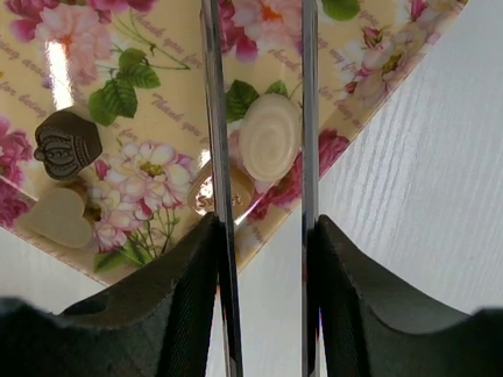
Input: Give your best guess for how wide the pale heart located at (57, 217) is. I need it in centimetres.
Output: roughly 2.6 cm
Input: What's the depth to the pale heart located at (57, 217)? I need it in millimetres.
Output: Its depth is about 199 mm.
